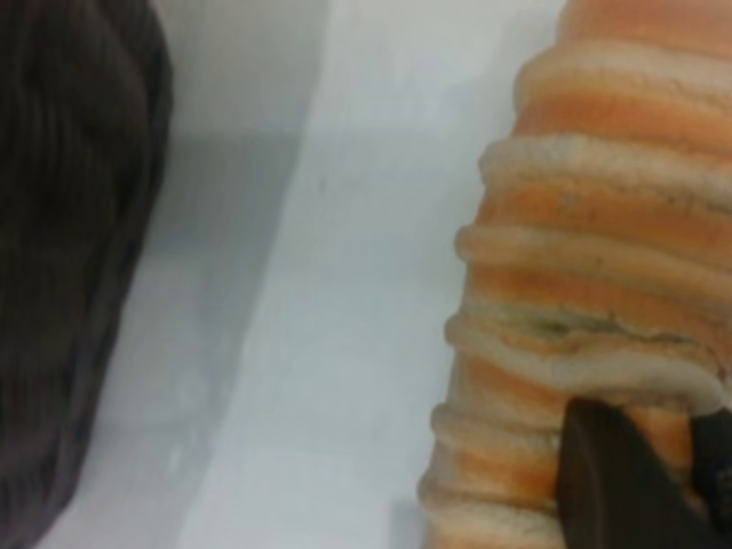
is the point at (x=414, y=444) more distant from the lens than the point at (x=628, y=434)
(yes/no)
Answer: yes
Can you tell me whether the point at (x=488, y=254) or the point at (x=316, y=458) is closer to the camera?
Answer: the point at (x=488, y=254)
Camera-to-point at (x=304, y=496) range?
Answer: about 6.7 inches
